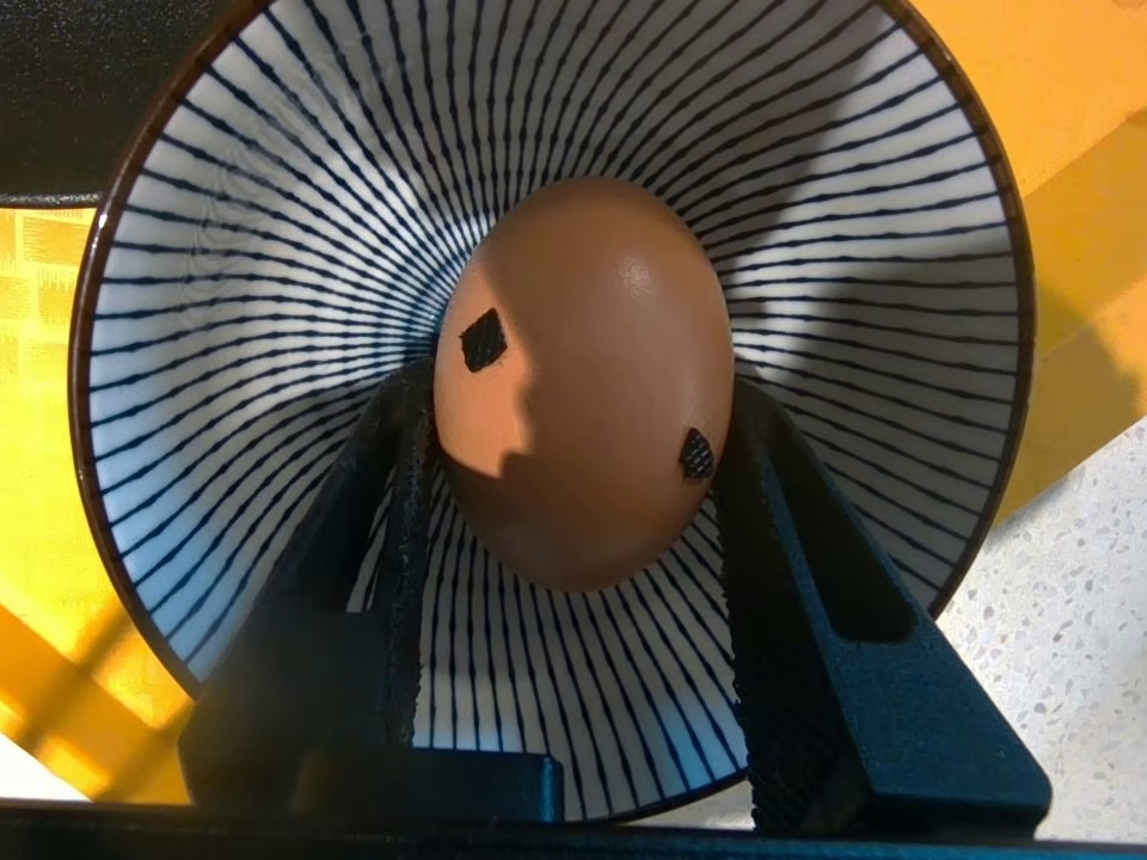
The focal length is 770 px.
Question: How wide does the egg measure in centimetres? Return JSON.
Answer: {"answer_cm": 3.8}

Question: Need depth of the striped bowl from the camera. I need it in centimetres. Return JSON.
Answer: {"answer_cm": 10.6}

